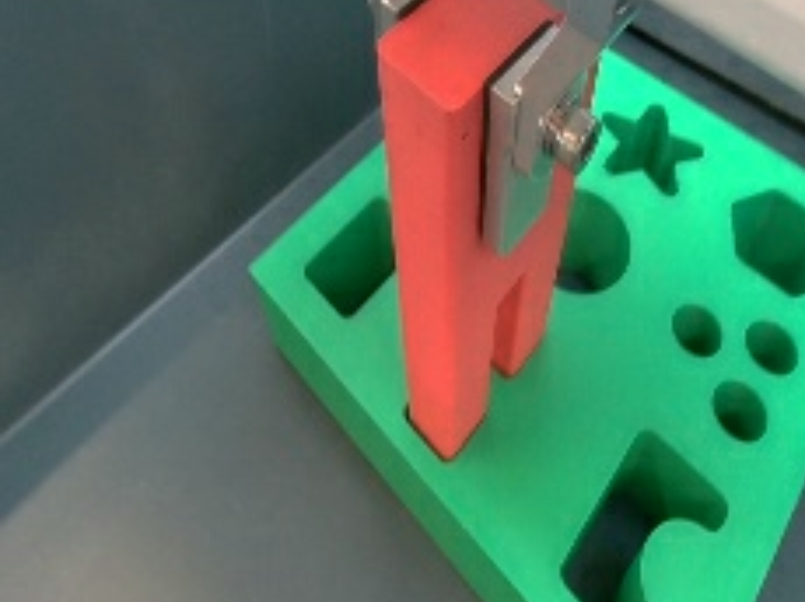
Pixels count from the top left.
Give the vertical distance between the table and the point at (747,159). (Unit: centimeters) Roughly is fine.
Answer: ~5 centimeters.
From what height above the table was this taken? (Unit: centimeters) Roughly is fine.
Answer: ~25 centimeters.
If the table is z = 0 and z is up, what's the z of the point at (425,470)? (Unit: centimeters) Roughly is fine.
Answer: ~5 centimeters.
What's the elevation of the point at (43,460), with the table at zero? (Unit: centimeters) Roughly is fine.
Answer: ~0 centimeters.
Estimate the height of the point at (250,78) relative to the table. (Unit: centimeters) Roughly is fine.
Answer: ~6 centimeters.
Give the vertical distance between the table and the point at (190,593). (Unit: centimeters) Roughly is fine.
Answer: ~0 centimeters.
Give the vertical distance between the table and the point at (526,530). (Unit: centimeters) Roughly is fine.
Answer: ~5 centimeters.
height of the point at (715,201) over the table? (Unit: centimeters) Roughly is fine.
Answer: ~5 centimeters.
